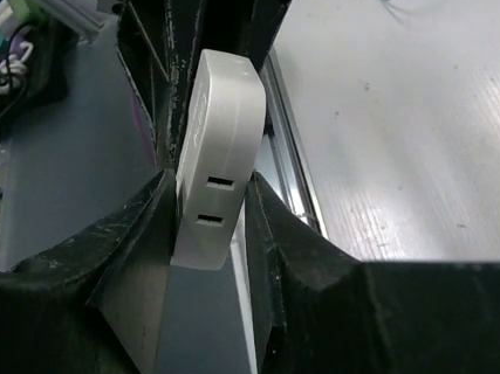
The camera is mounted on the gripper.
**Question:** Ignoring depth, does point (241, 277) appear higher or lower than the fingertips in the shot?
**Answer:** Lower.

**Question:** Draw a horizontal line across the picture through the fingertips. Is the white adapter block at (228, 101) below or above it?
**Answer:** Above.

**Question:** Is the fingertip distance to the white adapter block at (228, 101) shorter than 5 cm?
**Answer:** Yes.

